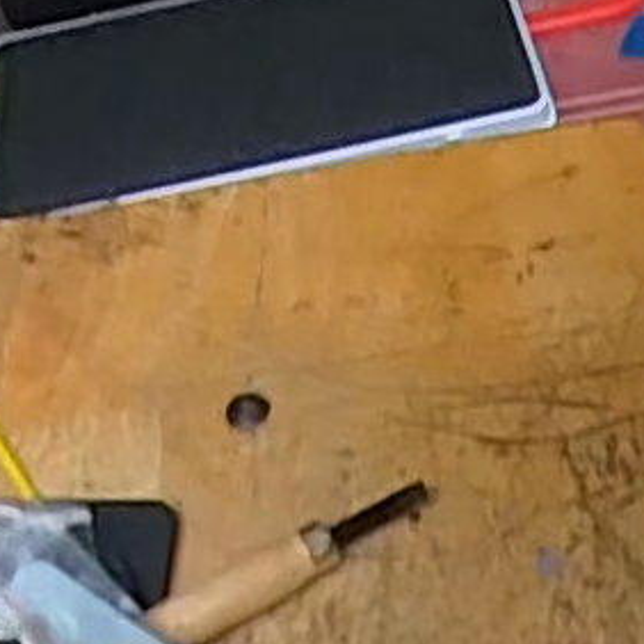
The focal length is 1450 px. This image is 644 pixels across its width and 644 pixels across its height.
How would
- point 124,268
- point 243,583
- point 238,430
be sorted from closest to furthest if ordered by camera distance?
point 243,583, point 238,430, point 124,268

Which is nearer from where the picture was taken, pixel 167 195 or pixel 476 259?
pixel 476 259

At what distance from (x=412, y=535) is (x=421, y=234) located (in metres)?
0.089

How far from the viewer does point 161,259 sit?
39.1cm

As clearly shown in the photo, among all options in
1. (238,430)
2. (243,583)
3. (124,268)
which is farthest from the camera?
(124,268)

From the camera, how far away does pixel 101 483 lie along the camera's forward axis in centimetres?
34.5

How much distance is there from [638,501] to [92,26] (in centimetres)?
25.7

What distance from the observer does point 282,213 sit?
1.282 ft

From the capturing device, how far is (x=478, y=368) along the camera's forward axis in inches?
13.70

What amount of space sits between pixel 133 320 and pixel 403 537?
9.8 centimetres

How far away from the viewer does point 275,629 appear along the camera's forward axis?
0.314 meters

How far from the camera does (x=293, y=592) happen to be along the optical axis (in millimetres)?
315

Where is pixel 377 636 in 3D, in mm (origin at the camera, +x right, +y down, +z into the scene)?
(12, 65, 310)

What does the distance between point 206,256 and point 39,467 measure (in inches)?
2.85

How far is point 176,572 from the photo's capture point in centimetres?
32.7

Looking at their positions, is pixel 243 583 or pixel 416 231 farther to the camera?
pixel 416 231

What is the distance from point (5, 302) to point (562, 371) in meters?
0.149

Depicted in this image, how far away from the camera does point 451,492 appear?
0.328 m

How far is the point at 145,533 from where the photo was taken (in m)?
0.331

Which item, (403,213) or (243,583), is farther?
(403,213)

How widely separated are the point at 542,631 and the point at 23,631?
104mm

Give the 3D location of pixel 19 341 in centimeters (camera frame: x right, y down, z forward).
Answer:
(-7.8, 0.5, 38.0)

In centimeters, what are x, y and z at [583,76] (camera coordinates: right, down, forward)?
(8.3, -7.7, 45.1)
